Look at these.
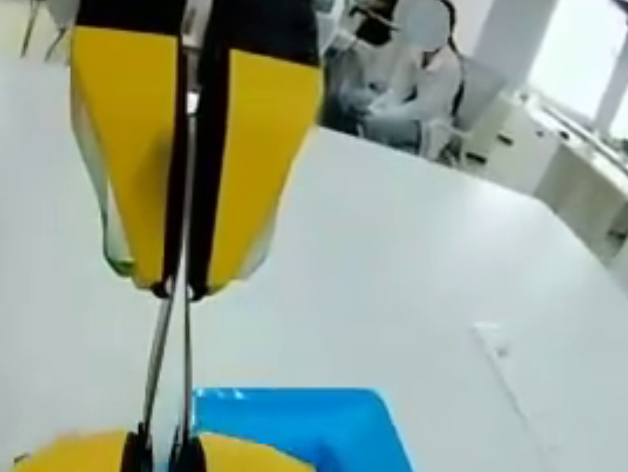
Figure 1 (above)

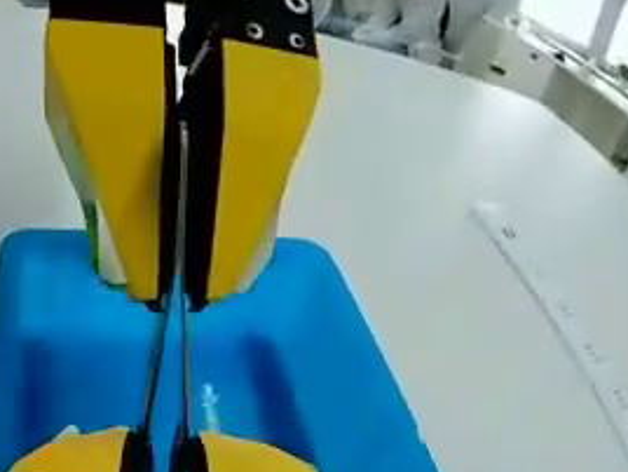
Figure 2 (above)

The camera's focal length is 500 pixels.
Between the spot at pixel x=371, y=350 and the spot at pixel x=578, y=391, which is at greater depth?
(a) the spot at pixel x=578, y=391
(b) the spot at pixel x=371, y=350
(a)
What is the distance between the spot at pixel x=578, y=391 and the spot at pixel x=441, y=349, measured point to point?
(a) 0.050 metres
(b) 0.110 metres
(b)
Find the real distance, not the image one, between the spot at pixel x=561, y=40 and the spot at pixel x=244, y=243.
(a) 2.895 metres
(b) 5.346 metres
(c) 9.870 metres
(b)
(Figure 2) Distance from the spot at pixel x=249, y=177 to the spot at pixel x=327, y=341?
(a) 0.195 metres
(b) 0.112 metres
(b)
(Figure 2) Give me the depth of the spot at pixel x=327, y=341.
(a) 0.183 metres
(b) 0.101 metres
(a)
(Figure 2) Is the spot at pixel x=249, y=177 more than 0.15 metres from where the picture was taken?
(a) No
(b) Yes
(a)
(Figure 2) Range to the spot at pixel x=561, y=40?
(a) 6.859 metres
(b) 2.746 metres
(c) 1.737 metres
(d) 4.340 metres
(d)
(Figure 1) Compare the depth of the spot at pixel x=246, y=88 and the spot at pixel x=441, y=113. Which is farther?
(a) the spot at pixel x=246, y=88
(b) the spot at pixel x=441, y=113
(b)
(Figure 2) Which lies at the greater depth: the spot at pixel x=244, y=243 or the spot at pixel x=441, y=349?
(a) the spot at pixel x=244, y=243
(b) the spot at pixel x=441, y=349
(b)
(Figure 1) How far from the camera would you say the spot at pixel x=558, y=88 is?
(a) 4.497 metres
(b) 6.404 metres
(a)
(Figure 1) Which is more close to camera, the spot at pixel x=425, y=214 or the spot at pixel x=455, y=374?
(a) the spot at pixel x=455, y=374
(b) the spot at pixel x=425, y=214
(a)
